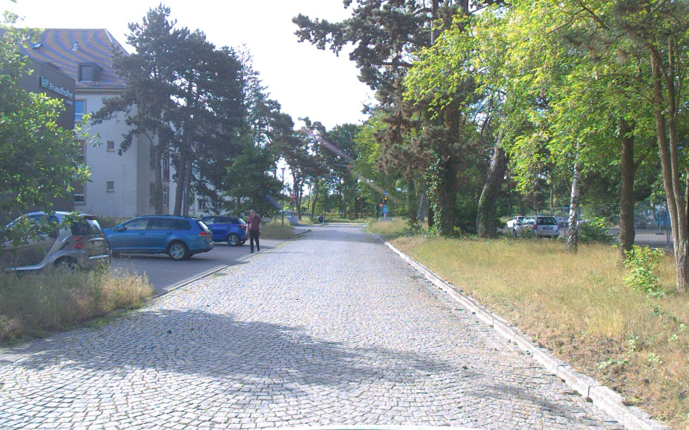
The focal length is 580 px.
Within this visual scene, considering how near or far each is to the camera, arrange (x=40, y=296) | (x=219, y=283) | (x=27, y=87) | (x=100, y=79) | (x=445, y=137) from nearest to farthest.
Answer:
(x=40, y=296) → (x=27, y=87) → (x=219, y=283) → (x=445, y=137) → (x=100, y=79)

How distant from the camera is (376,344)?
7.04 metres

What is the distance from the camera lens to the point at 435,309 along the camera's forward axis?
1002cm

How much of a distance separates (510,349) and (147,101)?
146ft

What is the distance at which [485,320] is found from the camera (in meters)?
9.23

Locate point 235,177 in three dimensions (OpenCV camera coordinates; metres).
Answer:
(-8.29, -2.33, 41.95)

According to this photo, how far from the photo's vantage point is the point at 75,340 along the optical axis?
7.20 meters

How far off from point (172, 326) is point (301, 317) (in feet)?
6.23

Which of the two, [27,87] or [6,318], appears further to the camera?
[27,87]

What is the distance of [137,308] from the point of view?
9.99 meters

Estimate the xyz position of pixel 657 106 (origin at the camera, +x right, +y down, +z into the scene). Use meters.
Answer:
(5.06, -1.65, 9.53)

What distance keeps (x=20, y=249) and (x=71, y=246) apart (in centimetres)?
245

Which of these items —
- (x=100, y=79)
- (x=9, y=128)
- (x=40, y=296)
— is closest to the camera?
(x=40, y=296)

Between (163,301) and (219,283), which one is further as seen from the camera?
(219,283)

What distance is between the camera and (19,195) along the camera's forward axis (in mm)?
11035

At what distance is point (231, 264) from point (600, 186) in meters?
14.0

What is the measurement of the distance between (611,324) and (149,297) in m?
8.10

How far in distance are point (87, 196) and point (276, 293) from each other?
45.7 metres

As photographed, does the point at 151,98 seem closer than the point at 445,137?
No

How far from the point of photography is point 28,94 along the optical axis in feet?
33.3

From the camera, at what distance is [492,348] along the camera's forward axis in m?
7.23

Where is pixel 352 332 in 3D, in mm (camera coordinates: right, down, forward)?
(31, 1543, 7723)

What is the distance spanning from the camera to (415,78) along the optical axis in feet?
48.6
